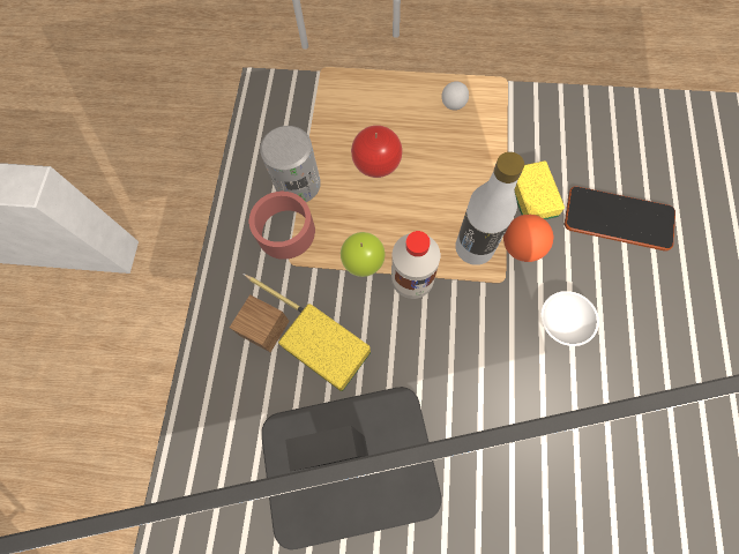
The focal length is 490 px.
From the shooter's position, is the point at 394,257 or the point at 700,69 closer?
the point at 394,257

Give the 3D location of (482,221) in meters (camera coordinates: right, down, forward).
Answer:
(0.141, -0.070, 0.617)

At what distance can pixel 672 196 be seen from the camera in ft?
2.55

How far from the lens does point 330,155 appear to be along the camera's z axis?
82.0 centimetres

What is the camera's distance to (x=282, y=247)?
2.352 ft

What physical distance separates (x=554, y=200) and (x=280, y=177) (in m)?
0.41

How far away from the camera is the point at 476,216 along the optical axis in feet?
2.03

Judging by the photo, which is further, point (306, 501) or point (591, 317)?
point (591, 317)

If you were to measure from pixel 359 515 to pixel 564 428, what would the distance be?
0.47m

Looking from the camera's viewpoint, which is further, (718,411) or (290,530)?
(718,411)

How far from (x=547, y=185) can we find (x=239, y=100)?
54.3 cm

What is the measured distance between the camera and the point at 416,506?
2.066ft

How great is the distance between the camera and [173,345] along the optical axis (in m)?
1.63

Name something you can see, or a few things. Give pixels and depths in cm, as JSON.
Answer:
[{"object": "sponge", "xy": [538, 192], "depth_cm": 75.3}, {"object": "block", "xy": [260, 323], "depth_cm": 67.3}, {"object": "bottle", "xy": [415, 264], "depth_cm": 63.0}]

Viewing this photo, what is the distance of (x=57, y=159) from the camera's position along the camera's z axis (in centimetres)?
189.2

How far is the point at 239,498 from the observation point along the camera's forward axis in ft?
0.75

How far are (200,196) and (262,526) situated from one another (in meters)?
1.42

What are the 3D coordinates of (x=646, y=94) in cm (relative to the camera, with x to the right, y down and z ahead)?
(47.4, -31.4, 84.4)
